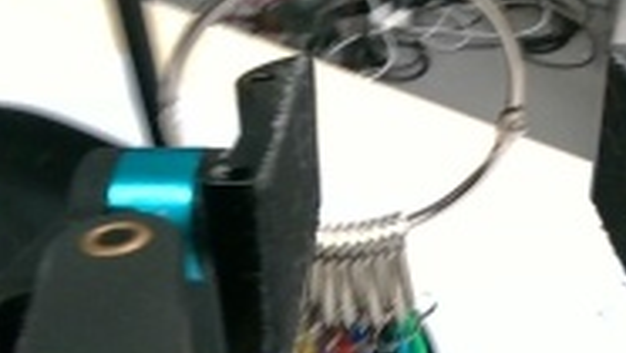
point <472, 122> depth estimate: 40.8 centimeters
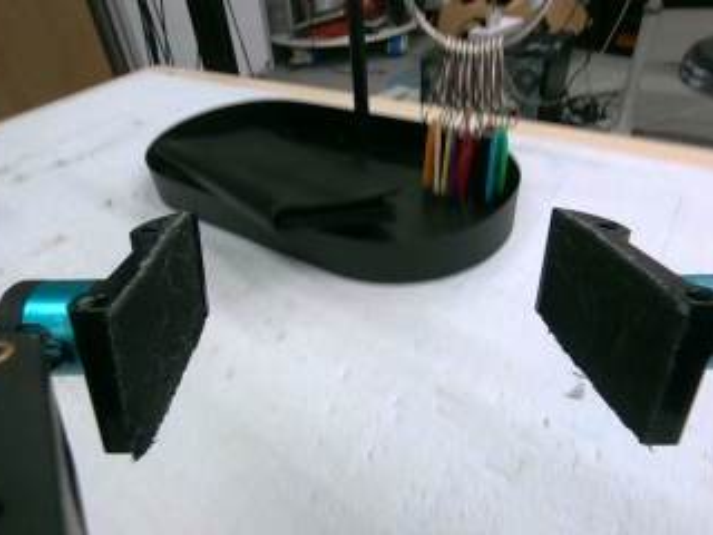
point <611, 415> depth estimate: 20.3 centimeters
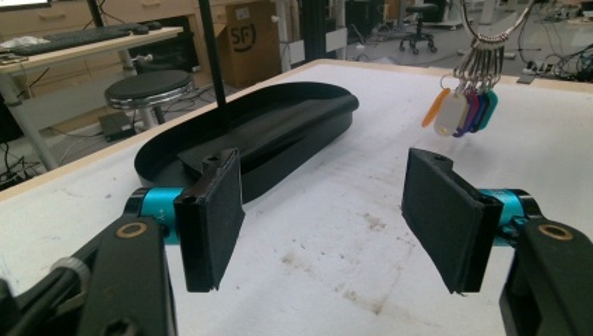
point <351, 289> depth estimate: 19.5 centimeters
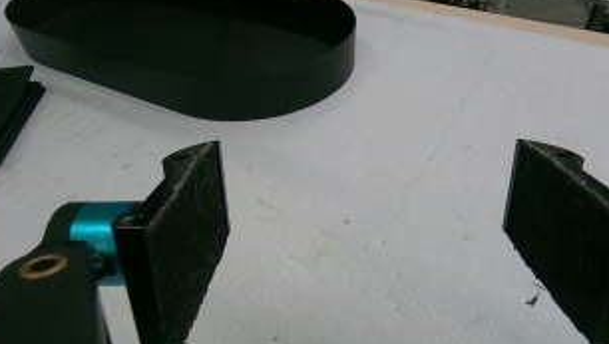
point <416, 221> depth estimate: 20.3 centimeters
